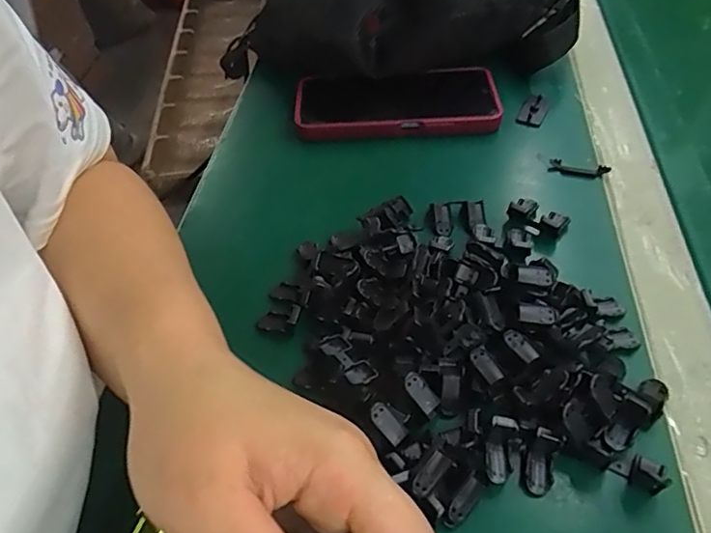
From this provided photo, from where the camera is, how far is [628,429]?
0.905 ft

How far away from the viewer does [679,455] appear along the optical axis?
269 millimetres

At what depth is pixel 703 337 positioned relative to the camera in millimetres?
312

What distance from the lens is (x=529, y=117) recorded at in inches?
17.95

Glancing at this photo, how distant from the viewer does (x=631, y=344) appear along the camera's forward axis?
31.2cm

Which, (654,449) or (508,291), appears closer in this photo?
(654,449)

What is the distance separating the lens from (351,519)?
17.1 cm

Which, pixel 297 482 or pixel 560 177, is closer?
pixel 297 482

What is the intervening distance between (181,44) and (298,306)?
0.798 metres

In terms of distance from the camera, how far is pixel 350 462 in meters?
0.174

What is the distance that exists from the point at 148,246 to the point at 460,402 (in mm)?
177

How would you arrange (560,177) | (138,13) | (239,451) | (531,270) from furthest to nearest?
(138,13) > (560,177) > (531,270) > (239,451)

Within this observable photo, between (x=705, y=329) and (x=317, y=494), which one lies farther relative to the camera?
(x=705, y=329)

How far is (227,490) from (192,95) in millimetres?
836

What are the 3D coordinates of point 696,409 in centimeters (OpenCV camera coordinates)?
(17.1, 7.2, 28.4)

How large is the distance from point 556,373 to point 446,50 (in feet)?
1.018

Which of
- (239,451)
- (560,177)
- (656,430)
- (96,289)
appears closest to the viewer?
(239,451)

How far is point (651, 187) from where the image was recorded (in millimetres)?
410

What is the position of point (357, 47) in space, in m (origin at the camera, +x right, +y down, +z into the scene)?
(0.002, -0.182, 0.466)

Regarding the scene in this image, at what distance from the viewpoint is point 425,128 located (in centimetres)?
44.7

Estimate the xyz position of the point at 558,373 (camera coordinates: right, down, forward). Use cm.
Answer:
(10.2, 5.4, 28.4)

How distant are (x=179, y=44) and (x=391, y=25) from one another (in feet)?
1.989

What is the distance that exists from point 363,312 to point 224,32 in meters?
0.881
